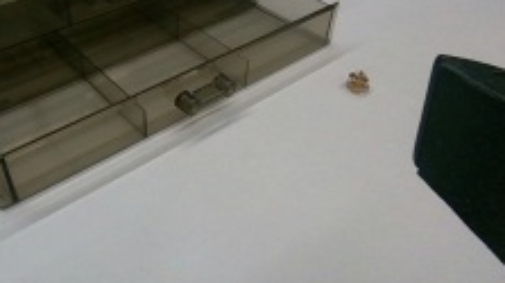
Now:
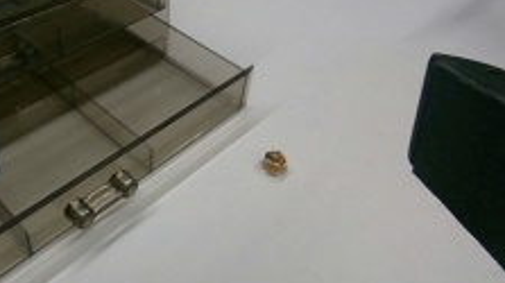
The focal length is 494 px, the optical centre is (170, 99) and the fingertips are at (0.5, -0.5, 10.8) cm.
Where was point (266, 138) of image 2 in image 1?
[350, 66]
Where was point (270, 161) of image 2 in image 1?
[353, 80]
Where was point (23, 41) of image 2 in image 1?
out of view
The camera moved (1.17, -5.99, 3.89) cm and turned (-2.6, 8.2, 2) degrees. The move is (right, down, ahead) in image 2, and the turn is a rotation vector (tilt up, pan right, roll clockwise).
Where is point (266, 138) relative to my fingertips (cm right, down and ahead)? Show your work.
Match in image 1: (350, 66)
Lens distortion: small
Without the rotation = (350, 66) rotated by (2.6, -8.2, -2) degrees = (272, 40)
Shift in y = 40 - 138 = -98 px
Pixels from centre = 40 - 99 = -59 px
Depth = (focal length * move down - pixels from centre * move ahead) / shift = (494 * (-5.99) - (-59) * 3.89) / (-98) = (-2959.06 - (-229.51)) / (-98) = -2729.55 / (-98) = 27.9 cm
Right of the camera = (x - centre x) * depth / focal length = (266 - 170) * 27.9 / 494 = 5.4 cm
Down from the camera = (y - centre y) * depth / focal length = (138 - 99) * 27.9 / 494 = 2.2 cm
Offset = (right, down, depth) - fingertips = (5.4, 2.2, 27.9) - (0.5, -0.5, 10.8) = (4.9, 2.7, 17.1) cm
Between the fingers? no
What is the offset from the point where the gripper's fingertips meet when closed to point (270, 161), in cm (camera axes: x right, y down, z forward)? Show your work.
Match in image 1: (353, 80)
Lens distortion: small
Without the rotation = (353, 80) rotated by (2.6, -8.2, -2) degrees = (275, 54)
Shift in y = 54 - 161 = -107 px
Pixels from centre = 54 - 99 = -45 px
Depth = (focal length * move down - pixels from centre * move ahead) / shift = (494 * (-5.99) - (-45) * 3.89) / (-107) = (-2959.06 - (-175.05)) / (-107) = -2784.01 / (-107) = 26.0 cm
Right of the camera = (x - centre x) * depth / focal length = (270 - 170) * 26.0 / 494 = 5.3 cm
Down from the camera = (y - centre y) * depth / focal length = (161 - 99) * 26.0 / 494 = 3.3 cm
Offset = (right, down, depth) - fingertips = (5.3, 3.3, 26.0) - (0.5, -0.5, 10.8) = (4.8, 3.8, 15.2) cm
Between the fingers? no
